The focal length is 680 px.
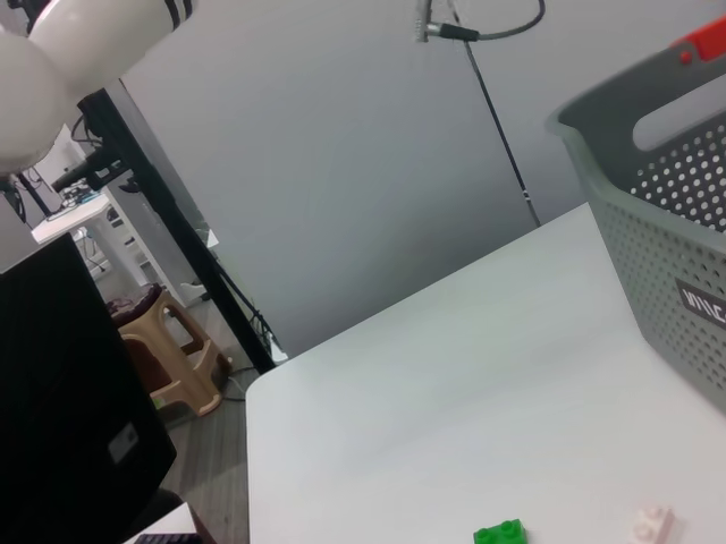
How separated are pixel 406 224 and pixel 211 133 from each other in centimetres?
27.3

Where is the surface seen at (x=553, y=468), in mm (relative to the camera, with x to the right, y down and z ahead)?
(125, 131, 472)

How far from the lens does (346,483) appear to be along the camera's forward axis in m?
0.564

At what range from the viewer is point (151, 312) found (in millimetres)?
2424

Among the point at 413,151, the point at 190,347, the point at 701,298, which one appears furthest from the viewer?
the point at 190,347

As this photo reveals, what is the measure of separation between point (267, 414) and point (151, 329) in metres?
1.811

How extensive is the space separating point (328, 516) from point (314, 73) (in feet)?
1.704

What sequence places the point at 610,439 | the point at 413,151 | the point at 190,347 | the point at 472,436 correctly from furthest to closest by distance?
the point at 190,347 → the point at 413,151 → the point at 472,436 → the point at 610,439

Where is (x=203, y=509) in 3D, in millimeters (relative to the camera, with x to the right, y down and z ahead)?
(-484, 678, 2012)

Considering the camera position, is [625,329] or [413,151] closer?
[625,329]

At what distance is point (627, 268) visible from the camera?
47.5cm

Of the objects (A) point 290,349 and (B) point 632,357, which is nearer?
(B) point 632,357

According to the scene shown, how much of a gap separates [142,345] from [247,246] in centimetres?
176.8

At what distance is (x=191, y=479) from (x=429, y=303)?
5.442ft

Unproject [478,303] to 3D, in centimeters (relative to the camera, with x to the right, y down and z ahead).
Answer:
(11.4, 2.8, 72.3)

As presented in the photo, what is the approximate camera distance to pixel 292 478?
1.982 ft

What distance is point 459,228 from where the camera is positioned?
92.2 cm

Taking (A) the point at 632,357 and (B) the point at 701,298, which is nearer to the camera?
(B) the point at 701,298

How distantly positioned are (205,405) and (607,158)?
2.206m

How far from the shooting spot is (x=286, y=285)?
0.918 meters

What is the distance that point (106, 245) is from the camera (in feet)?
13.096

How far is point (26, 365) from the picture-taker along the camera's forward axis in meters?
0.776

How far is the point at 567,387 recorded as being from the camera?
53.9 cm
